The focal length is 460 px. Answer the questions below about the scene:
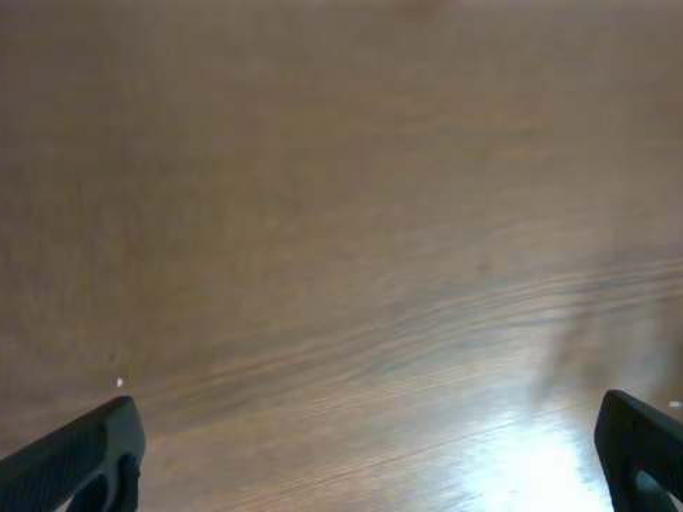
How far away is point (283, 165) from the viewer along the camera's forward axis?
0.320 metres

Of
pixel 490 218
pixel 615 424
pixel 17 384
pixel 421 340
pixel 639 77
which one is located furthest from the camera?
pixel 639 77

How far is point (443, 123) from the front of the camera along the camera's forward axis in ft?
1.154

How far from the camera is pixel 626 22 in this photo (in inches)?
15.98

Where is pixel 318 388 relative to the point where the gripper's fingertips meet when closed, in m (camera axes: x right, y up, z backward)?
(-0.021, -0.055, -0.217)

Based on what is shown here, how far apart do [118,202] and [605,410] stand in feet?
0.941

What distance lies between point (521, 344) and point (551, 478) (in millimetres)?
107

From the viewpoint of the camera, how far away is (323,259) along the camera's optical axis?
0.321 metres

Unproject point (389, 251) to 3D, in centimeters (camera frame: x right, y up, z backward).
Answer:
(3.5, 0.4, -33.2)

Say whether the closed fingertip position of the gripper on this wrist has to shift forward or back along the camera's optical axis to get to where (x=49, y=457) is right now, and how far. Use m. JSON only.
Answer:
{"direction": "back", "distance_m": 0.023}

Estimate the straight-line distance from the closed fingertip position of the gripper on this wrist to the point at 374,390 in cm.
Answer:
23.4

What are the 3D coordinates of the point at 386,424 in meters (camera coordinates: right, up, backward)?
(0.032, -0.118, -0.321)

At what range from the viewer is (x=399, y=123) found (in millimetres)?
343

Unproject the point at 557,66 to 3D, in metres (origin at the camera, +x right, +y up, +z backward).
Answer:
(0.185, 0.163, -0.382)

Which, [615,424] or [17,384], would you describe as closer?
[615,424]

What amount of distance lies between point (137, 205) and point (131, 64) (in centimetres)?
9.1

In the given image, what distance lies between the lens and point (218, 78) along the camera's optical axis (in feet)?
1.034

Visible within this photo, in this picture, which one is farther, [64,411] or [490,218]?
[490,218]

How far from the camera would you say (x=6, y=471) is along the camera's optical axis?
6.7cm

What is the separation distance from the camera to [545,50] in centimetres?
38.1

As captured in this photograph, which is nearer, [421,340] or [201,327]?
[201,327]

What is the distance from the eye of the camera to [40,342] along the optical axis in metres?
0.277

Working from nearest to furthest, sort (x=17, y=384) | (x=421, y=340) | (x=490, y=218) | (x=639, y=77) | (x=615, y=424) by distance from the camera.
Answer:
(x=615, y=424) < (x=17, y=384) < (x=421, y=340) < (x=490, y=218) < (x=639, y=77)

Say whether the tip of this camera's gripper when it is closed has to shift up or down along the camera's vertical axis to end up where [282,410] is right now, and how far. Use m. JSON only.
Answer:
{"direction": "down", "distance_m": 0.067}

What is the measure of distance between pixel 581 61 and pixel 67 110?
0.397m

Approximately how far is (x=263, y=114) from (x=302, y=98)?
0.030 m

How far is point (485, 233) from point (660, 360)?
0.200 meters
